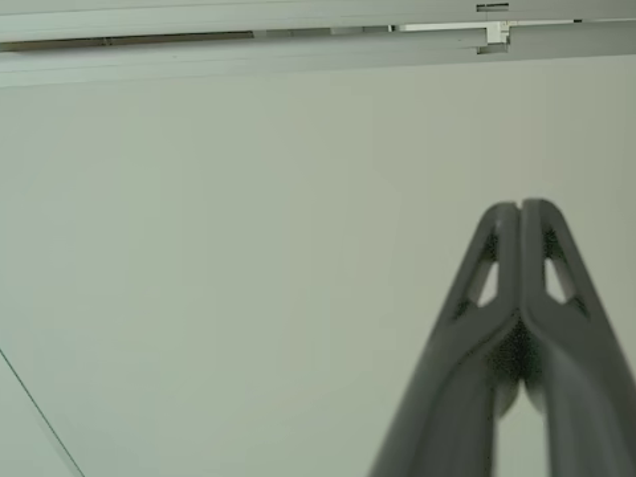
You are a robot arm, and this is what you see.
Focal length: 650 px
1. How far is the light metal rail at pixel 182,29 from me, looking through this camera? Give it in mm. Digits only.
766
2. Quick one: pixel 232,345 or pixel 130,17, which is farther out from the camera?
pixel 232,345
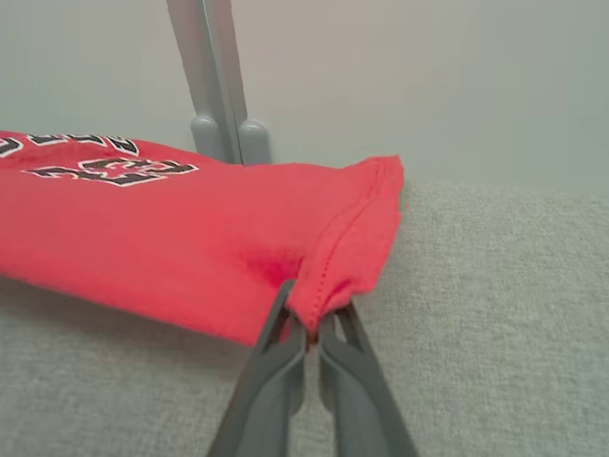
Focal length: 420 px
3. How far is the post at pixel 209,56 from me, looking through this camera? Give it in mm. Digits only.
501
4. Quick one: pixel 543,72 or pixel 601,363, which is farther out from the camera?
pixel 543,72
